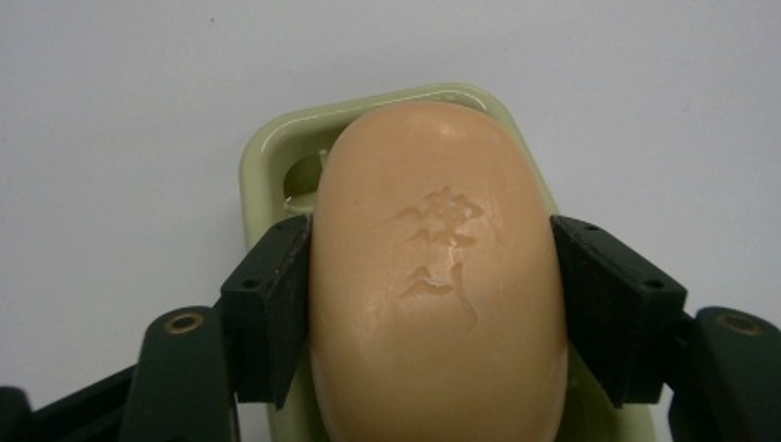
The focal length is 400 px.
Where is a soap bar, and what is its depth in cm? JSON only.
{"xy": [437, 345], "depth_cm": 7.2}
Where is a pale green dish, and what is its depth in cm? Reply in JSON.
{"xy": [286, 153], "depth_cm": 12.4}
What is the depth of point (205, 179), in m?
0.150
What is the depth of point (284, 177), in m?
0.126
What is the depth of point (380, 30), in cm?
18.1
